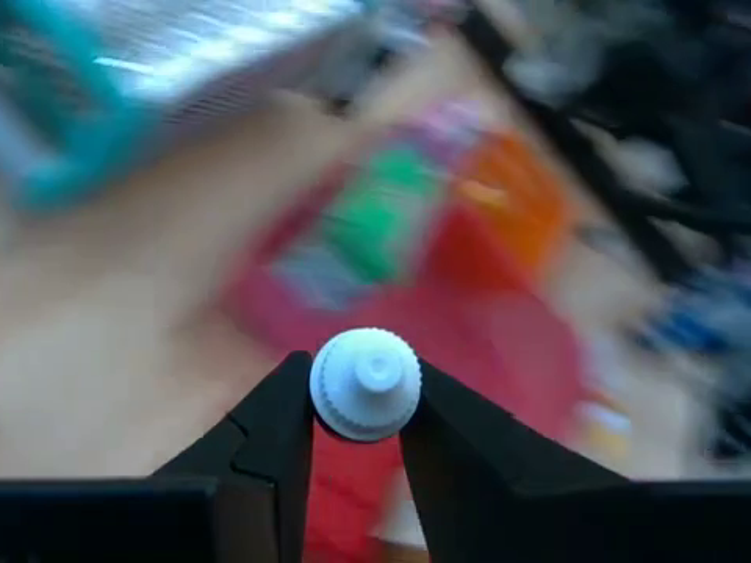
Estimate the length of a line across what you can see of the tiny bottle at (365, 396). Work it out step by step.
True size: about 1.7 cm
Endpoints: (365, 329), (365, 441)
Size in the image = 441 - 329 = 112 px
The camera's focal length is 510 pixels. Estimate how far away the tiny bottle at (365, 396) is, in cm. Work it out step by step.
Depth = focal length * true size / size in the image = 510 * 1.7 / 112 = 7.7 cm
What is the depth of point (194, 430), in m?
0.28
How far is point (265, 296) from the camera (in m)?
0.30
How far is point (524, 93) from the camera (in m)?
0.63
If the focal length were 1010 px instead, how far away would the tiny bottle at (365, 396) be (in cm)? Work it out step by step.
Depth = focal length * true size / size in the image = 1010 * 1.7 / 112 = 15.3 cm
